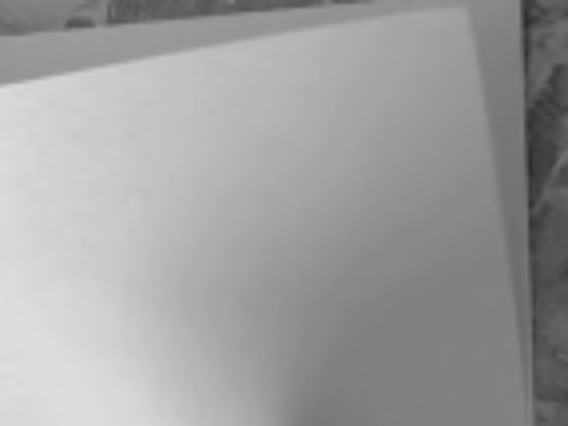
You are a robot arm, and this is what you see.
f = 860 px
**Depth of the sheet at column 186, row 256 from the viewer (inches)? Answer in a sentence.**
I'd say 3.7in.

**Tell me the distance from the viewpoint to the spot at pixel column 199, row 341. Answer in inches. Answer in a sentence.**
The depth is 3.8in.

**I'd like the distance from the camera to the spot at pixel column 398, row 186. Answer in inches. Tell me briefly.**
Depth: 3.1in.

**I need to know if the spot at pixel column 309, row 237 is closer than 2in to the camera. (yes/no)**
No.

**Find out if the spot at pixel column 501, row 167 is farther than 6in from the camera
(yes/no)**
No.

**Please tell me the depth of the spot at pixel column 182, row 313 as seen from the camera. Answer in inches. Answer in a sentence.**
The camera is 3.8in from the spot at pixel column 182, row 313.

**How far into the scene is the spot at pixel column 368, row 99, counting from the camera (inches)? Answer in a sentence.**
I'd say 3.1in.

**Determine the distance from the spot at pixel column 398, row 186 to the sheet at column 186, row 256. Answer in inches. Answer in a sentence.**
They're about 1.1in apart.

